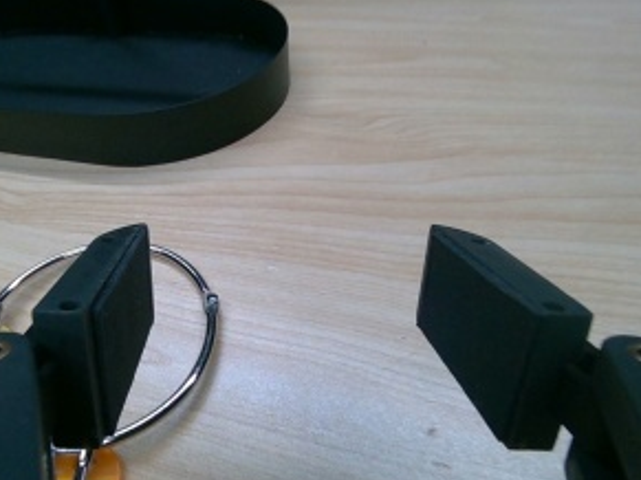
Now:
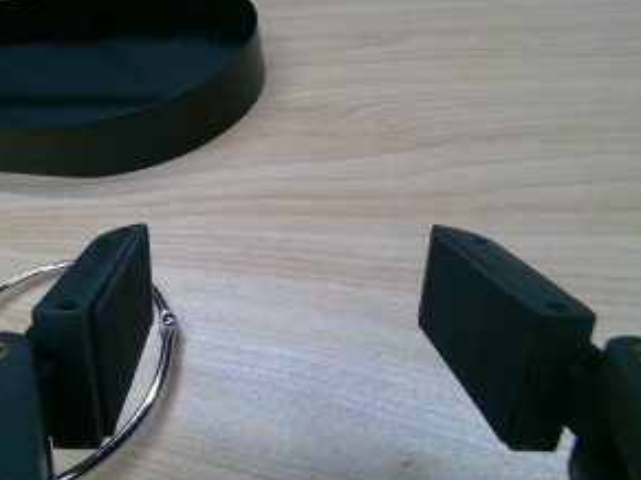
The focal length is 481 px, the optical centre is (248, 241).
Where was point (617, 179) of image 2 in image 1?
[614, 195]
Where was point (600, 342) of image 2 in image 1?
[597, 341]
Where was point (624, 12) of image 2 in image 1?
[620, 46]
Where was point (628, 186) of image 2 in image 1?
[624, 202]
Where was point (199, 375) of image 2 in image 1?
[240, 349]
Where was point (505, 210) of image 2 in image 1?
[515, 217]
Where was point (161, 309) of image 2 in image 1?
[203, 289]
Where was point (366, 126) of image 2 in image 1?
[387, 135]
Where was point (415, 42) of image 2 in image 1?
[430, 61]
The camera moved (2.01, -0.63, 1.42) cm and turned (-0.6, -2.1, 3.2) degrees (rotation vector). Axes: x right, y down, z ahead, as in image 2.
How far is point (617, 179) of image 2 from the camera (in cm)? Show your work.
Same point in image 1: (614, 195)
Lens distortion: small
Without the rotation = (614, 195) rotated by (0.6, 2.1, -3.2) degrees = (640, 167)
Parallax in x = 640 - 617 = 23 px
Pixels from centre = 640 - 248 = 392 px
Depth = (focal length * move right - pixels from centre * move ahead) / parallax = (481 * 2.01 - 392 * 1.42) / 23 = (966.81 - 556.64) / 23 = 410.17 / 23 = 17.8 cm
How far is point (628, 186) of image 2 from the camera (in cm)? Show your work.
Same point in image 1: (624, 202)
Lens distortion: small
Without the rotation = (624, 202) rotated by (0.6, 2.1, -3.2) degrees = (651, 174)
Parallax in x = 651 - 628 = 23 px
Pixels from centre = 651 - 248 = 403 px
Depth = (focal length * move right - pixels from centre * move ahead) / parallax = (481 * 2.01 - 403 * 1.42) / 23 = (966.81 - 572.26) / 23 = 394.55 / 23 = 17.2 cm
